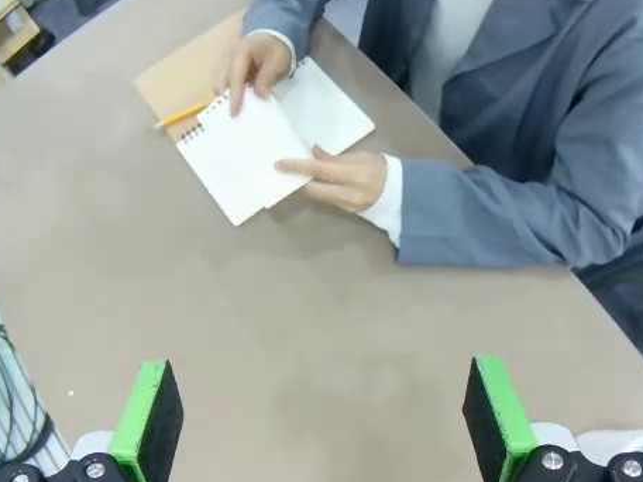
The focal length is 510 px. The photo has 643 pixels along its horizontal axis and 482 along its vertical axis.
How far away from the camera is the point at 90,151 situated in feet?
2.097

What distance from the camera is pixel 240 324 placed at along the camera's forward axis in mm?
554

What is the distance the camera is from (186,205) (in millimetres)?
603

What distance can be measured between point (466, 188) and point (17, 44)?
6.329 ft

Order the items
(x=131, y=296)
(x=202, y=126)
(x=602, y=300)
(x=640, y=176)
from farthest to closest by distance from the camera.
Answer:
1. (x=602, y=300)
2. (x=202, y=126)
3. (x=131, y=296)
4. (x=640, y=176)

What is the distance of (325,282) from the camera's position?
56.2 centimetres

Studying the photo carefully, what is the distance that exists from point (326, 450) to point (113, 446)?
44.7 centimetres

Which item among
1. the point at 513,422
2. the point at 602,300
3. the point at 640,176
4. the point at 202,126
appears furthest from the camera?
the point at 602,300

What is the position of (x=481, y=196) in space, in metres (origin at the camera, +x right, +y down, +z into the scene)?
(0.166, -0.047, 0.514)

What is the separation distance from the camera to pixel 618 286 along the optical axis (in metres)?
1.247

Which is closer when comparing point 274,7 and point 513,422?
point 513,422

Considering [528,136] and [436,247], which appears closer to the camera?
[436,247]

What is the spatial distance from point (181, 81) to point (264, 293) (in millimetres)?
320

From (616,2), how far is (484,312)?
0.356 metres

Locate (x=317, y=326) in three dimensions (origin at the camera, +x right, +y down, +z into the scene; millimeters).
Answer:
(-4, 92, 548)

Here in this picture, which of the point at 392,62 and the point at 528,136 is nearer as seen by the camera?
the point at 528,136

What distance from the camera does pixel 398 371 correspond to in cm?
52.6

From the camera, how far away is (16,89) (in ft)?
2.261

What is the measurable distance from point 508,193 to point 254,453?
385 millimetres

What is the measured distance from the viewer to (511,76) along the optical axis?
530 millimetres

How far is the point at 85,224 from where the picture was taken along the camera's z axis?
60.6cm

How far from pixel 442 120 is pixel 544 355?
1.210 ft

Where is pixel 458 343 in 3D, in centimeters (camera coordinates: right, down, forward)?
(14.7, 11.0, 53.0)
